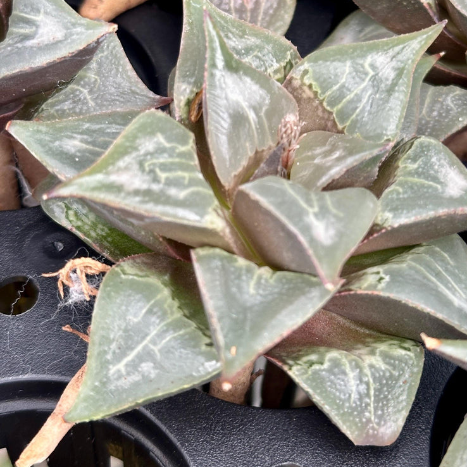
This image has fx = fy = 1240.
> What distance is the dried brown root at (x=52, y=428) from the camera at in metres? Reply in plain English.
Maybe 0.190 m.
> how far apart the dark purple-tinged leaf at (x=155, y=183) and the spot at (x=124, y=6)
(in metres) Reply in plain English.
The distance is about 0.100 m.
> Estimate the true distance between the dried brown root at (x=52, y=428) and the spot at (x=78, y=47). (in metres) Reply in plain English.
About 0.059 m, straight-line.
> In the actual world, the spot at (x=81, y=84) is how far from the spot at (x=440, y=164) in metres? Reply in plain English.
The distance is about 0.064 m.
> Is the dark purple-tinged leaf at (x=155, y=183) at less than 0.3 m from the camera?
yes
> Is the spot at (x=124, y=6) farther from the camera than the spot at (x=78, y=47)?
yes
> Less than 0.5 m from the camera: is that where the spot at (x=81, y=84) is?
yes
